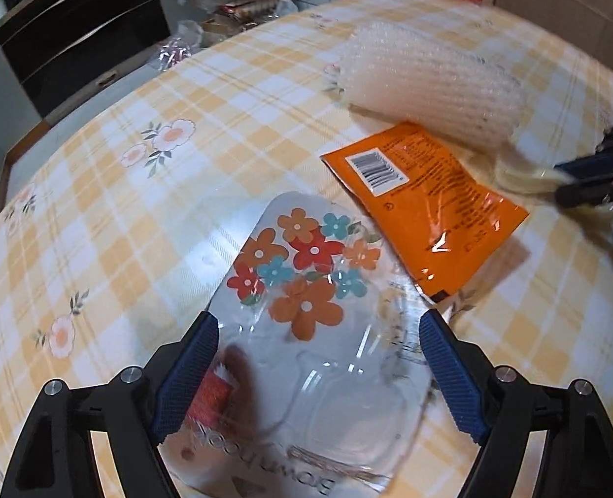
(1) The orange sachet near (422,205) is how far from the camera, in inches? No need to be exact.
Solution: 6
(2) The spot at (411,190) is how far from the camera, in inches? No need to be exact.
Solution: 6
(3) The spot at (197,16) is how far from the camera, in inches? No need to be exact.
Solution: 41
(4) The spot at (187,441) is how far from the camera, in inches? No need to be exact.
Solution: 4
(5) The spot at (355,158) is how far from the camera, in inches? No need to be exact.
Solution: 7
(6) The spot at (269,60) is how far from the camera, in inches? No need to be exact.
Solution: 10
